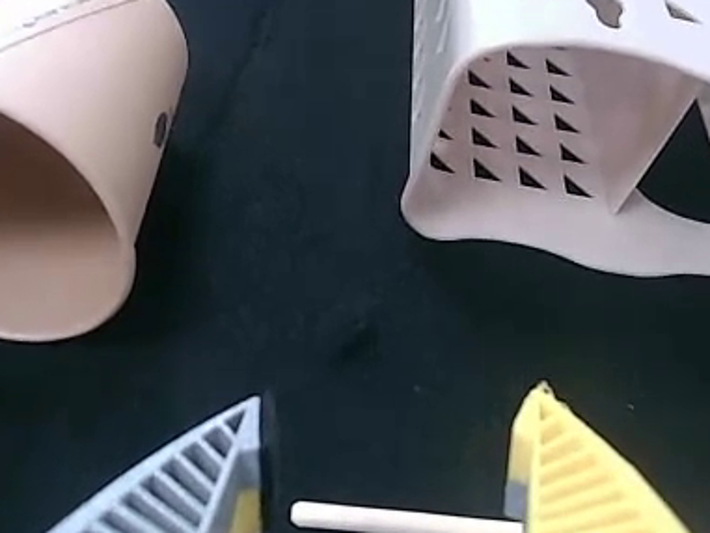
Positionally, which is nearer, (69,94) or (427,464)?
(69,94)

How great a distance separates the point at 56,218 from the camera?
0.23 metres

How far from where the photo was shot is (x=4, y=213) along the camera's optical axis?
222mm

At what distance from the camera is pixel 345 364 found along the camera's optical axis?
0.22m

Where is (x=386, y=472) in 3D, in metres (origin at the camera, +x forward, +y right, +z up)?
(0.206, 0.008, -0.050)

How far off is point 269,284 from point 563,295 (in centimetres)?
8.7

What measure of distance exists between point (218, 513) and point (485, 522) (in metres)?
0.11

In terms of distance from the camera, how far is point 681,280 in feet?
0.87

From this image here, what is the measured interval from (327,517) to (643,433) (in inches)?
3.58

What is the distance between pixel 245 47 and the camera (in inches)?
11.50

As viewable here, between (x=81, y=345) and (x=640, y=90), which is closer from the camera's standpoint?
(x=81, y=345)

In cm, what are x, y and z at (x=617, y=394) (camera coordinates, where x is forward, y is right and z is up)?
(23.4, 7.1, -3.5)

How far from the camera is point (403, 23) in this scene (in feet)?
1.04

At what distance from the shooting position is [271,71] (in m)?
0.29

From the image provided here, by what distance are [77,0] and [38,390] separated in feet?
0.31

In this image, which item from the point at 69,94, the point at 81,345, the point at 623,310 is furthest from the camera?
the point at 623,310

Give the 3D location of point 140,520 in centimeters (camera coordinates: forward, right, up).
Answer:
(9.7, -2.5, -2.9)

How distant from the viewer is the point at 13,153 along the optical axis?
0.752 ft

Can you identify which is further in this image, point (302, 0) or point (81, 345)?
point (302, 0)

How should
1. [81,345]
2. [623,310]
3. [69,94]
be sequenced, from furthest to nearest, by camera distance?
1. [623,310]
2. [81,345]
3. [69,94]

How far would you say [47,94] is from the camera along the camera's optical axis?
169mm

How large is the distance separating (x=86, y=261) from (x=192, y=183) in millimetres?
46

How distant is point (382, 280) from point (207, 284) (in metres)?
0.05
